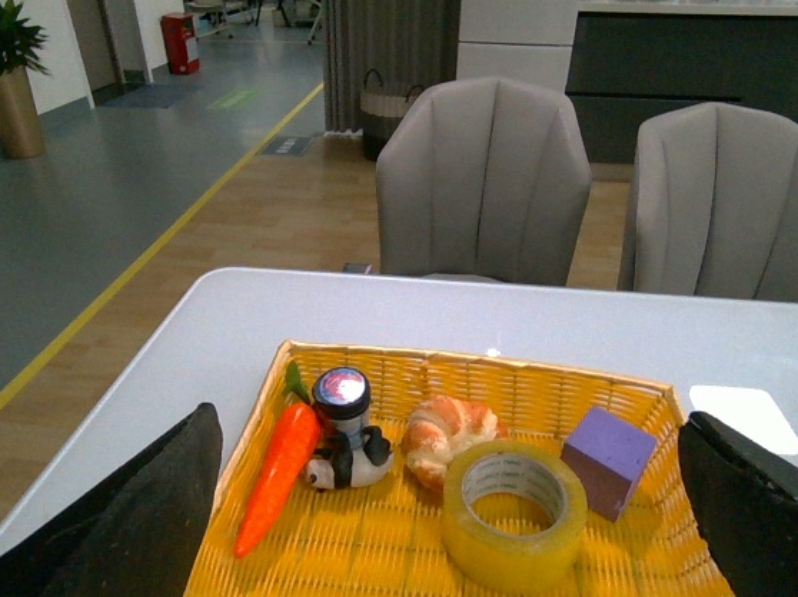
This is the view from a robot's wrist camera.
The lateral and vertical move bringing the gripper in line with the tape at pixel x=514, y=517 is 3.7 inches right and 12.5 inches down.
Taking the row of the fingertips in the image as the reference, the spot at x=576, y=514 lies below it.
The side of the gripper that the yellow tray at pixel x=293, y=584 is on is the left.
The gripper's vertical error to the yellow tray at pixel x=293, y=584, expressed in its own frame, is 12.5 inches down.
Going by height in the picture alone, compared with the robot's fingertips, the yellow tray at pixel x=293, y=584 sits lower.
